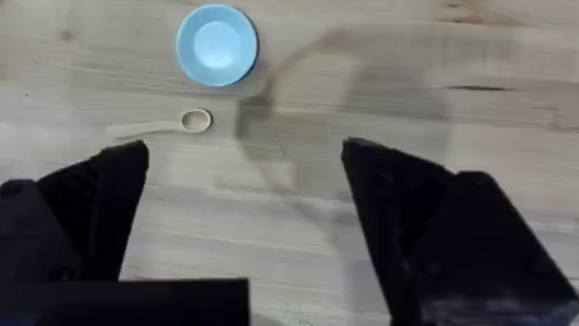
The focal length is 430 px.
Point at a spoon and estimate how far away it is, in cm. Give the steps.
Pixel: (161, 126)
Edges: (108, 126), (212, 120)
Span in pixels = √((212 - 108)² + (126 - 120)²) = 104 px
Physical span ≈ 11.0 cm
Distance = focal length · physical span / span in pixels = 430 · 11.0 / 104 = 45.5 cm
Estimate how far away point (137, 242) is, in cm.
45.7
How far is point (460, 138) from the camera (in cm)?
40.3
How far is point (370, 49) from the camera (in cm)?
40.3
